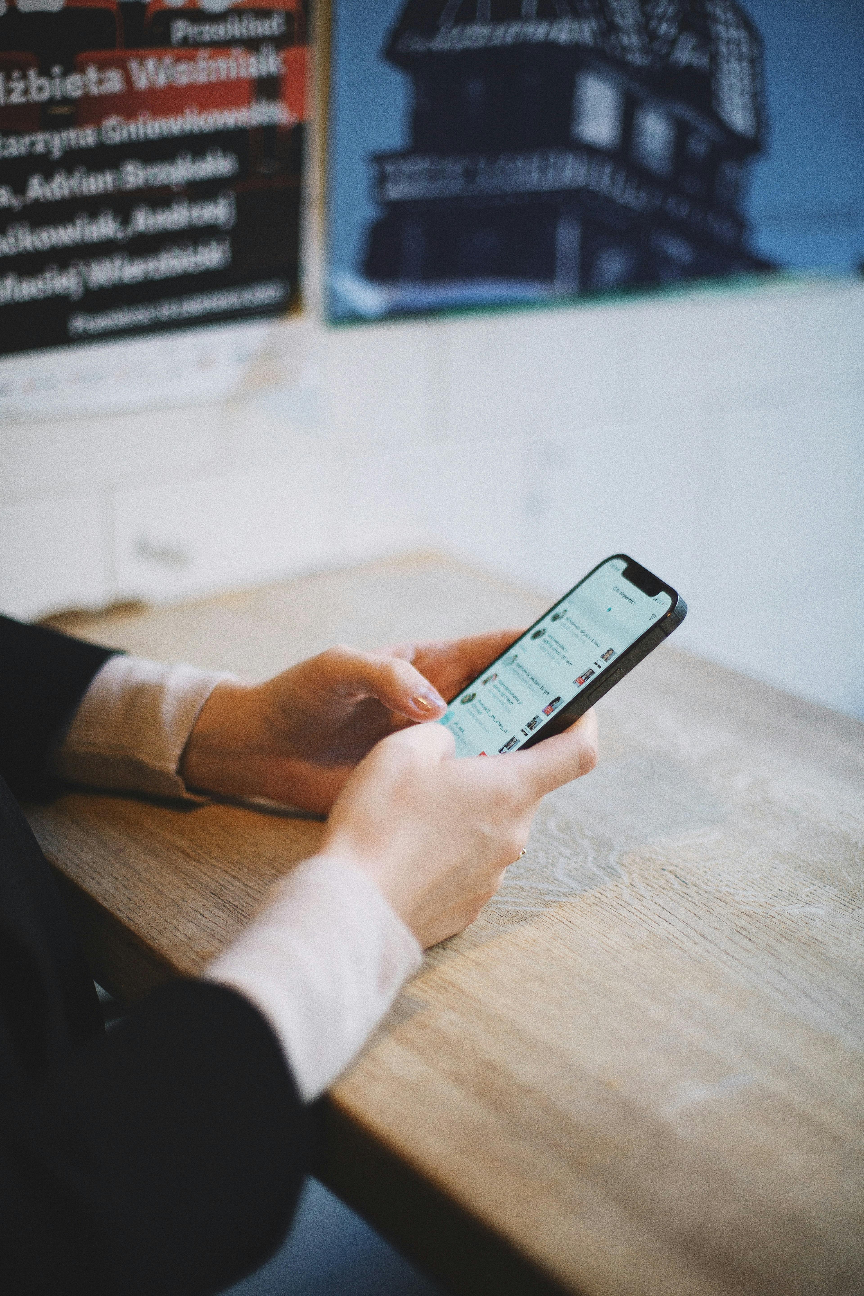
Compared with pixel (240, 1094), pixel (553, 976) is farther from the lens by 9.7 centimetres.
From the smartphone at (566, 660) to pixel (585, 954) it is 14.1 centimetres.
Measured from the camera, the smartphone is 77.5 centimetres away.
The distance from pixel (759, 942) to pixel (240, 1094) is 24.2 centimetres.
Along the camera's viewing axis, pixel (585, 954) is 70.9 centimetres out.
